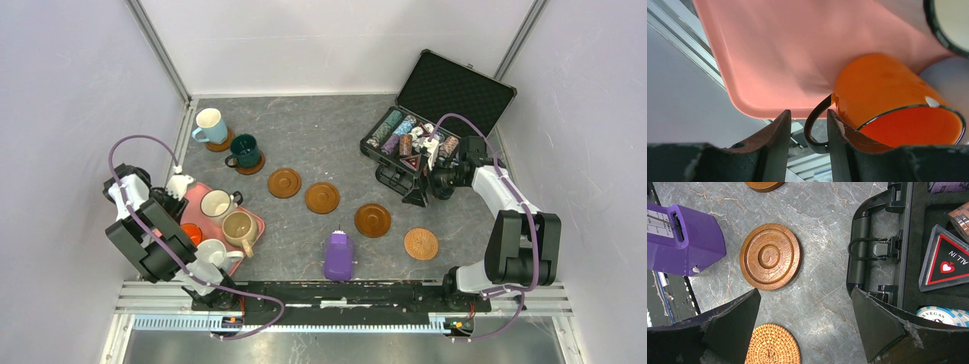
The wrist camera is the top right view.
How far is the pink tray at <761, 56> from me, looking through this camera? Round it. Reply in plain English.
About 0.17 meters from the camera.
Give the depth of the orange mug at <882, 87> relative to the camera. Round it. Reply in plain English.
Somewhere near 0.12 meters.
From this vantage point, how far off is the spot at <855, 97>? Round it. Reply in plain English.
0.13 meters from the camera.
